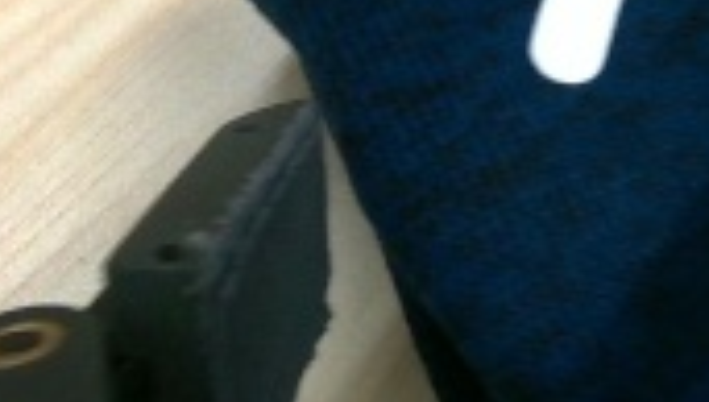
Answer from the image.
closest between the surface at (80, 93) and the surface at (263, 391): surface at (263, 391)
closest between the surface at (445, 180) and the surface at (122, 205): surface at (445, 180)
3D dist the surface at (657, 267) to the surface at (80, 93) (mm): 99
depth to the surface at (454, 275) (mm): 111
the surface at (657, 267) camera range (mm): 114
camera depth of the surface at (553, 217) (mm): 112
